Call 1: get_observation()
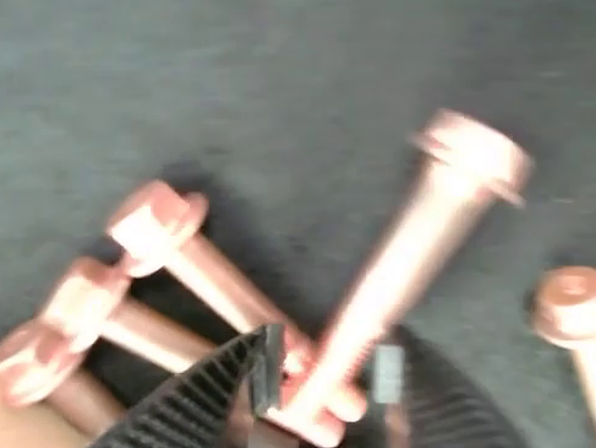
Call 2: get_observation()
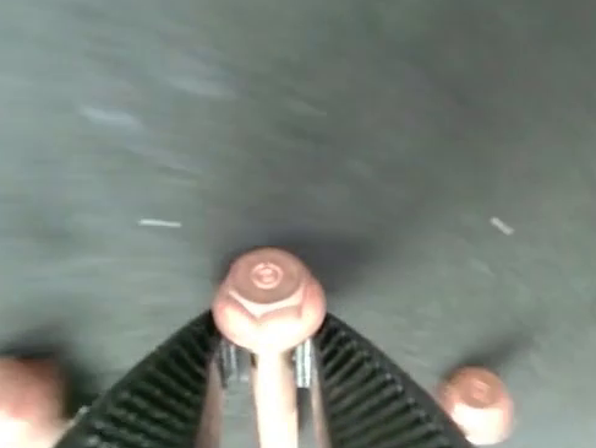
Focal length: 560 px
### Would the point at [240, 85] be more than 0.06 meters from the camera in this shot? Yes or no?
yes

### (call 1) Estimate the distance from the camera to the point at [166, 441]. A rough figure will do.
0.09 meters

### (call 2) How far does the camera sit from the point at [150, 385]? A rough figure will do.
0.10 meters

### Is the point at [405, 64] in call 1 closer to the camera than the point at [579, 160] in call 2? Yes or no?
yes

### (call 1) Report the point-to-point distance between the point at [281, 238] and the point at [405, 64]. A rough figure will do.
0.05 meters

